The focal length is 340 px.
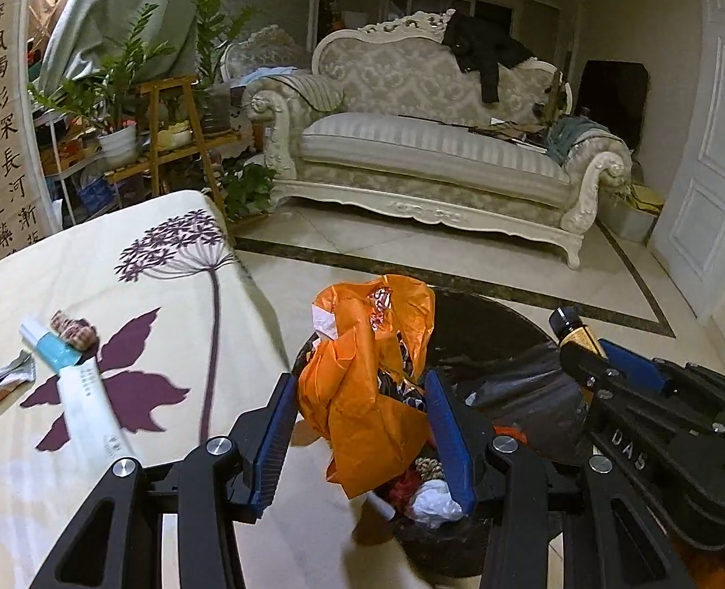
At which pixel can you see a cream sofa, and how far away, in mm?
[438,150], 1316 mm

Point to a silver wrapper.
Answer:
(1,385)

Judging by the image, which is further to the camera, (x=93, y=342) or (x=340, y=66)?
(x=340, y=66)

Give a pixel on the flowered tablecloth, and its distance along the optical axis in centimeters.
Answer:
(83, 270), 23.9 centimeters

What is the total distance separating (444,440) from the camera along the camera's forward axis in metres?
0.09

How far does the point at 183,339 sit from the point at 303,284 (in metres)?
1.06

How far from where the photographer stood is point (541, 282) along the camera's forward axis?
136.7 centimetres

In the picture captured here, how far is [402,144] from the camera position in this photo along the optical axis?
1.33m

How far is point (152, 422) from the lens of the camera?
0.14 m

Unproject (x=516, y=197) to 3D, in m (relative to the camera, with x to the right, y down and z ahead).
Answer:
(0.696, -0.441, 1.363)

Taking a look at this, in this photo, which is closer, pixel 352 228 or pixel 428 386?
pixel 428 386

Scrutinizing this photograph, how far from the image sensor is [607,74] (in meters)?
2.26

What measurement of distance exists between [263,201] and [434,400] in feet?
4.67

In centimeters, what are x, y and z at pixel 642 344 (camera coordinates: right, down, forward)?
(123.4, 21.5, 107.8)

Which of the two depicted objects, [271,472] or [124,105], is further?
[124,105]

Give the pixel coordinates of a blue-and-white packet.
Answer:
(50, 347)

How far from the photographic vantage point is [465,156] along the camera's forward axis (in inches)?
51.10

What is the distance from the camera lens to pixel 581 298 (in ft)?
4.28

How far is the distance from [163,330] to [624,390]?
257mm

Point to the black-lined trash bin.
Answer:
[520,385]

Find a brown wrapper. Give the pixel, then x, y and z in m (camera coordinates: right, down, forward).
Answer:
[75, 330], at (-0.203, 0.025, 0.170)

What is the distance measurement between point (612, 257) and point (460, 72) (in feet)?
4.76

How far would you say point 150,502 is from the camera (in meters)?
0.06
